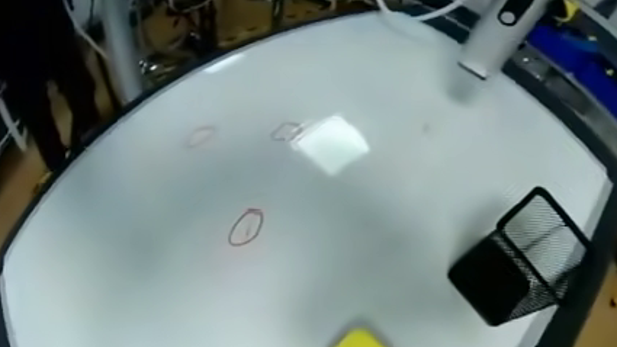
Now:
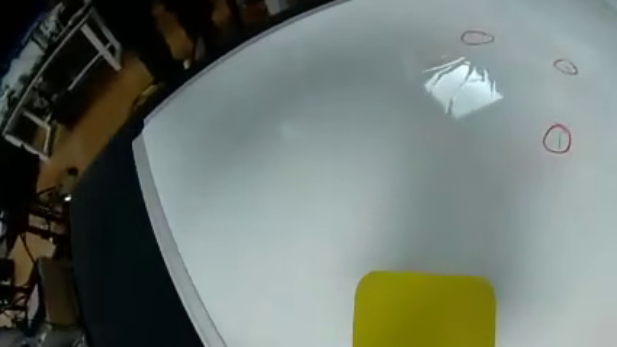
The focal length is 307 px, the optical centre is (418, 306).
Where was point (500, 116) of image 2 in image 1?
[191, 222]
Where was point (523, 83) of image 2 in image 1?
[226, 174]
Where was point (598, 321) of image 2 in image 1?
out of view
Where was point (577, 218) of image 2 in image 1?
[255, 311]
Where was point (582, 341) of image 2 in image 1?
out of view
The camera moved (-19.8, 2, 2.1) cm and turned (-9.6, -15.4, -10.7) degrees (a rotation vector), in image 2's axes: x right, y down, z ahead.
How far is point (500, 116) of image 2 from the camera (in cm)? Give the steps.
Match in image 1: (191, 222)
Lens distortion: too large to triangulate
Estimated depth ≈ 22.6 cm
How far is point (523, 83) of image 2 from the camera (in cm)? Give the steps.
Match in image 1: (226, 174)
Lens distortion: too large to triangulate
Estimated depth ≈ 23.2 cm
